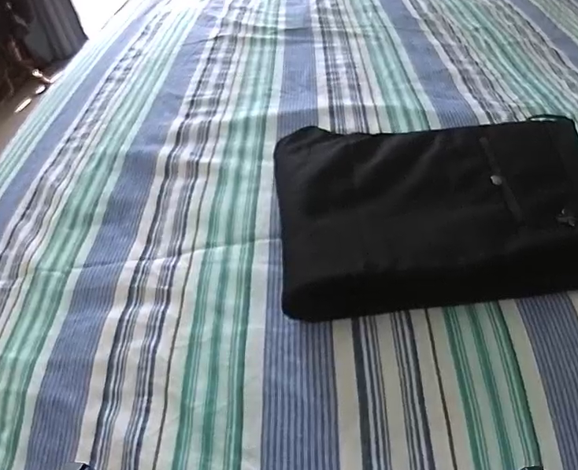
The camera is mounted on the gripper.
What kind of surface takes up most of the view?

a bed with a striped cover

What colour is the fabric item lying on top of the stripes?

black

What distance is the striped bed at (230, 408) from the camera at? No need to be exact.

0.33 meters

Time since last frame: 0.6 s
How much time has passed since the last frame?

0.6 s

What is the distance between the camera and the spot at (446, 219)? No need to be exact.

0.39 meters

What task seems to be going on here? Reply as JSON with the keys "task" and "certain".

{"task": "handling or folding a dark fabric item", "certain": false}

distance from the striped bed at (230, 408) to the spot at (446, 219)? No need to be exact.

0.23 meters

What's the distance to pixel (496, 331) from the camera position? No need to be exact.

0.34 meters

